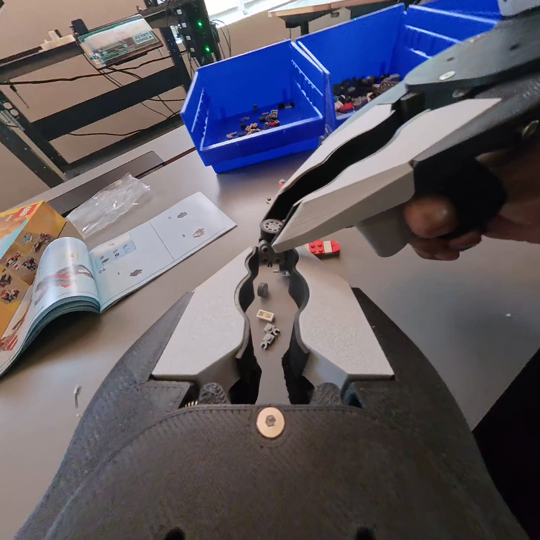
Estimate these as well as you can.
depth of pixel x=71, y=247
296 millimetres.

Which of pixel x=335, y=315 and pixel x=538, y=349 is the camera farther from?
Pixel x=538, y=349.

Let me know the depth of pixel x=396, y=118.
126 millimetres.

how far is it pixel x=396, y=118 to pixel x=335, y=315
120 millimetres.

